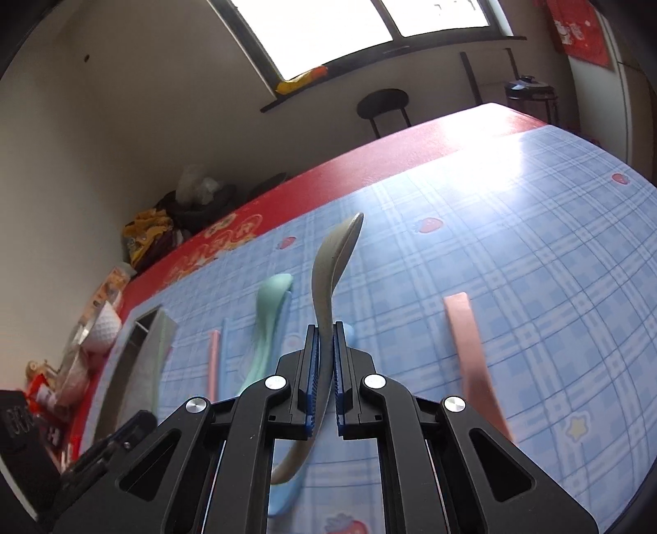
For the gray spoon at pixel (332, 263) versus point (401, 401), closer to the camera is point (401, 401).
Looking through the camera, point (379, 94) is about 880 mm away.
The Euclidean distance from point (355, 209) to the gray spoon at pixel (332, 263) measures 202 mm.
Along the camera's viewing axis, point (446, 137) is 344 mm out.
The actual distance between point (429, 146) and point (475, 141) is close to 78 mm.
